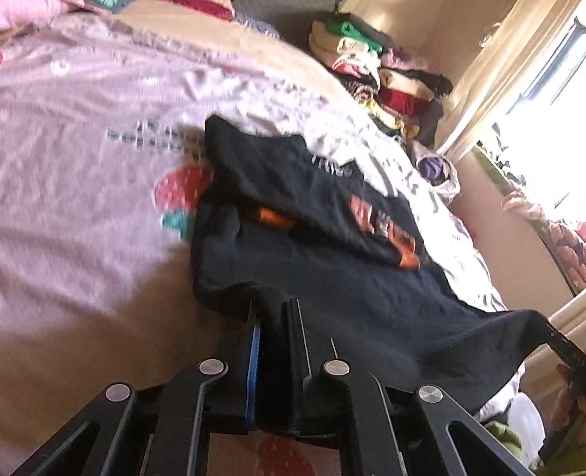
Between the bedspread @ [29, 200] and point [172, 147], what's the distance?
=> around 18.0 cm
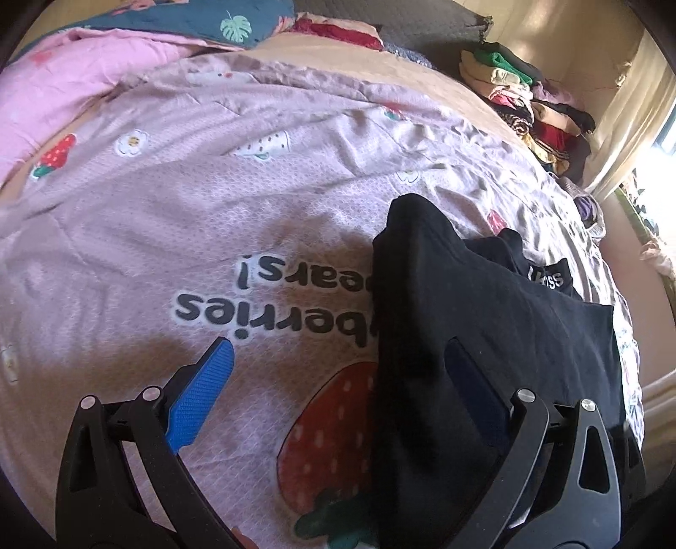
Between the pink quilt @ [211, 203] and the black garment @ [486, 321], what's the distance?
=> around 20.9 cm
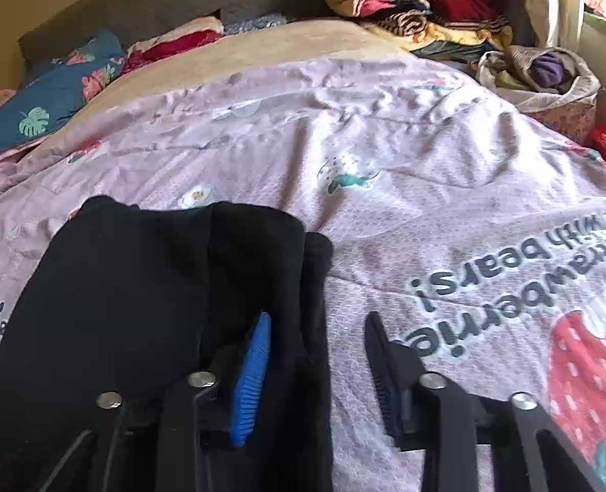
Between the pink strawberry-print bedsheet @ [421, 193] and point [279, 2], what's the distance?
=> around 174.1 cm
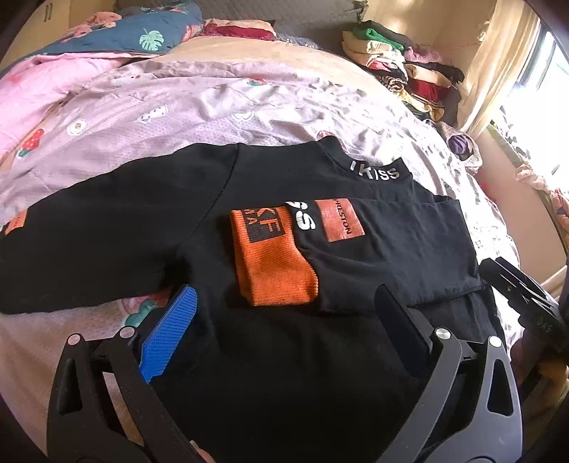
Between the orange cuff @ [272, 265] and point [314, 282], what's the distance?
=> around 3.5 cm
